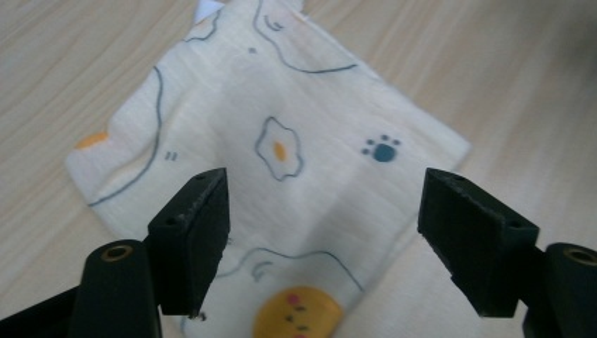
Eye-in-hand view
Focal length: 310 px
Check whether the distance from the camera to the cloth at pixel (282, 141) is below 8 cm. Reply YES or NO. NO
